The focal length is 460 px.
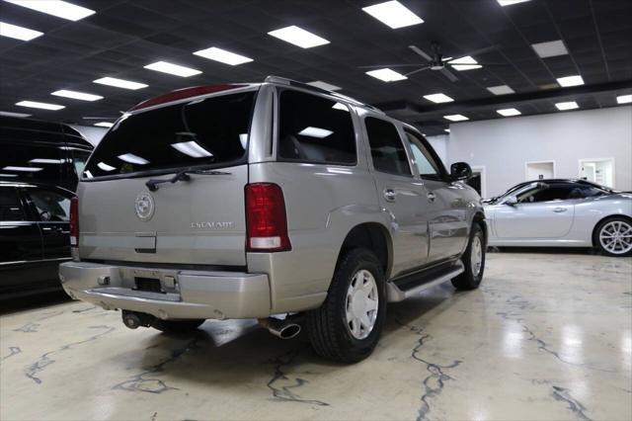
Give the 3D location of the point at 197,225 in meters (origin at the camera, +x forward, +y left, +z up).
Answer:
(2.24, 0.57, -0.07)

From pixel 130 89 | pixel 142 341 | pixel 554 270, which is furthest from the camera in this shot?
pixel 130 89

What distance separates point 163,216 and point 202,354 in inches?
42.2

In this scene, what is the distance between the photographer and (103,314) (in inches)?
163

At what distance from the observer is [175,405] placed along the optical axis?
2.20m

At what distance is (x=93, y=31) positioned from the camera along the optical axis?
27.3 ft

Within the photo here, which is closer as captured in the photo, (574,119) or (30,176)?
(30,176)

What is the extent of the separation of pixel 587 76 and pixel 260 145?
1315cm

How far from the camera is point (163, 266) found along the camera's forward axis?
2.38 metres

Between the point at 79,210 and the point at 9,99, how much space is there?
13.5 m

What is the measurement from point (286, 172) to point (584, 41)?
9.77 m

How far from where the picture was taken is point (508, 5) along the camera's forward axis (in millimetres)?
7668

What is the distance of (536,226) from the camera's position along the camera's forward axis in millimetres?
7906

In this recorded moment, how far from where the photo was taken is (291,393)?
2309 mm

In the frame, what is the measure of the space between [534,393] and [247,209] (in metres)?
1.66

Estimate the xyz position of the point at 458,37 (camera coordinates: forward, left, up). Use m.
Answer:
(9.08, -2.82, 3.42)

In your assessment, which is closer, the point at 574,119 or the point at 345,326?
the point at 345,326

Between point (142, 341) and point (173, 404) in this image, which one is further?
point (142, 341)

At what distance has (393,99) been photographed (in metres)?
15.1

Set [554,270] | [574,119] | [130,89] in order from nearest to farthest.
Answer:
[554,270] < [130,89] < [574,119]

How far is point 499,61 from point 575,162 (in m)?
6.92

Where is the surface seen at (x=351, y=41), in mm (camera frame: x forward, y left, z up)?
(9172, -700, 3381)

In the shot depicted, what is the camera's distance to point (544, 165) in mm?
16547
